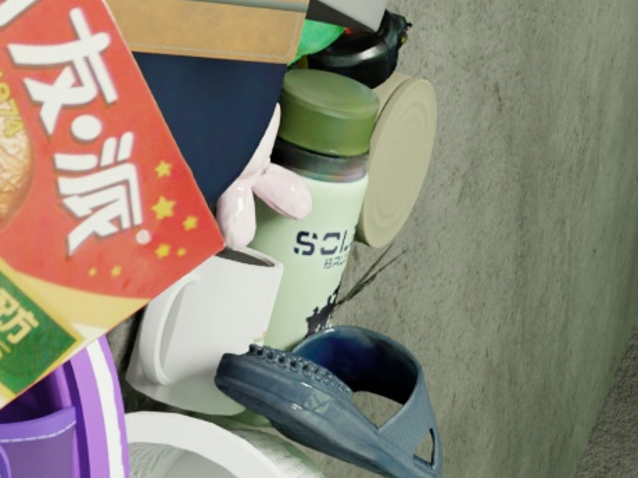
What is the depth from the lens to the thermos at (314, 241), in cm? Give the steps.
Edges: (339, 74), (280, 348)
Physical span across the line of sight: about 18.3 cm
Span in the image = sqrt((339 - 280)^2 + (348 - 74)^2) = 280 px
Focal length: about 1270 px
Depth = focal length * physical span / span in the image = 1270 * 18.3 / 280 = 83.0 cm
